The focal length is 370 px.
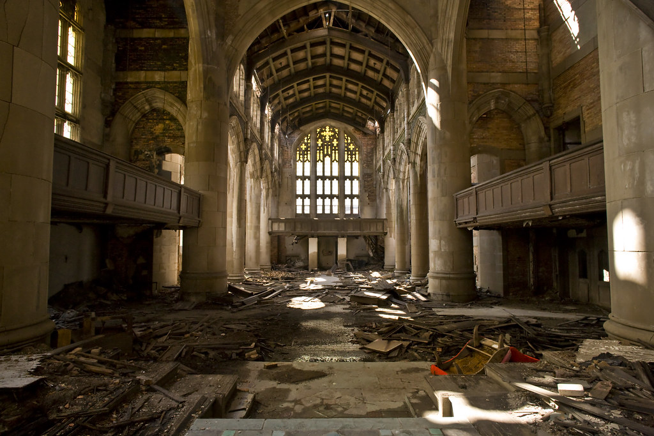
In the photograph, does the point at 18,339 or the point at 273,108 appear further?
the point at 273,108

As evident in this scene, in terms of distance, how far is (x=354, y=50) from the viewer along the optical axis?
70.5ft

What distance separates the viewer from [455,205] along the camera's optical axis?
1226 cm

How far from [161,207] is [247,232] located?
1270cm

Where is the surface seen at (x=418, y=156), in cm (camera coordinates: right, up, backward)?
(434, 293, -1736)

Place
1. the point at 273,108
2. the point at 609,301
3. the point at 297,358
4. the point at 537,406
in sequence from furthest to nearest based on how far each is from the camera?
1. the point at 273,108
2. the point at 609,301
3. the point at 297,358
4. the point at 537,406

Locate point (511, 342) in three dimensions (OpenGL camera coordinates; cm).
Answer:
(347, -235, -691)

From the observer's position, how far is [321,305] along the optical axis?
12164mm

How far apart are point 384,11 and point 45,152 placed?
12268 mm

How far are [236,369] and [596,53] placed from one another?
12.8 m

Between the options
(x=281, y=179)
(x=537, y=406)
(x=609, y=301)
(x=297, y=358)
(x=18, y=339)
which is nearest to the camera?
(x=537, y=406)

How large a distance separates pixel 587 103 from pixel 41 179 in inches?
540

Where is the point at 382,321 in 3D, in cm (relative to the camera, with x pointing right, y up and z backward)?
(139, -260, -920)

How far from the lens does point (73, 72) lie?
1239cm

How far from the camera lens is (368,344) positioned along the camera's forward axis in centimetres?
727

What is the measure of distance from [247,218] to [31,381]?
64.7 feet

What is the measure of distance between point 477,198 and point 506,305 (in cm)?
338

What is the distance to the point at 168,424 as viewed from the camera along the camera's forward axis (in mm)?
3195

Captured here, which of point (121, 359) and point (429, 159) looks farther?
point (429, 159)

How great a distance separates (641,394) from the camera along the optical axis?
137 inches

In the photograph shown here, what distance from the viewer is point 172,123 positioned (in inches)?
583

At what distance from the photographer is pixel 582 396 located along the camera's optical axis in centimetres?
355

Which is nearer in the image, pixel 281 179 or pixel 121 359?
pixel 121 359
